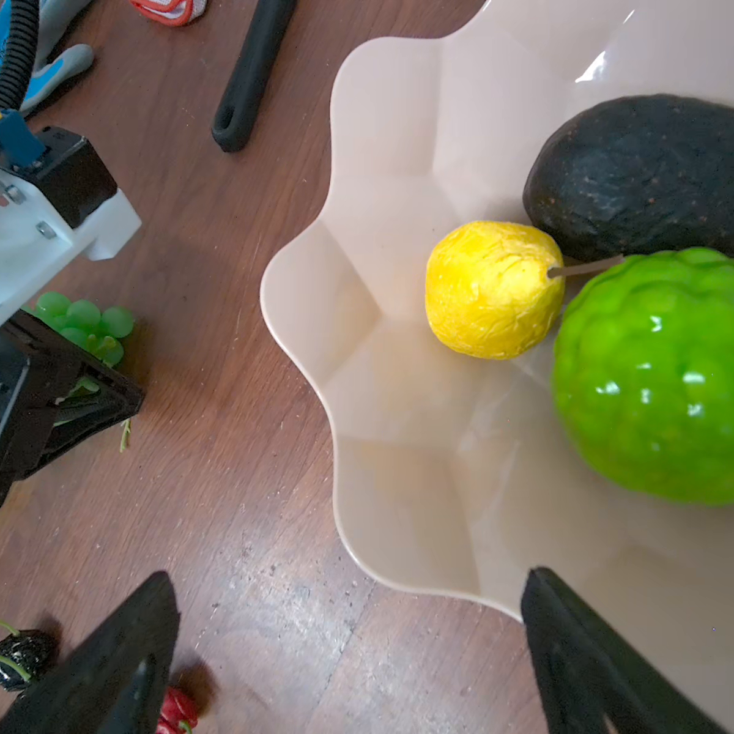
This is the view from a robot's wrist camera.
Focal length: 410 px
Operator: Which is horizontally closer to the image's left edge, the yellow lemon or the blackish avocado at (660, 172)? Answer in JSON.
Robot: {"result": "the yellow lemon"}
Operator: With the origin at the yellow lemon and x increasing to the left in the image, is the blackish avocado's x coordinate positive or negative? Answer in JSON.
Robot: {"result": "negative"}
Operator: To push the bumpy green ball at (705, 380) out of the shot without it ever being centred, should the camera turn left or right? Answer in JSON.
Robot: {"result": "left"}
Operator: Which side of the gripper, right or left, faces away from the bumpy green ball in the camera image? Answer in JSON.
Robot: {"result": "left"}
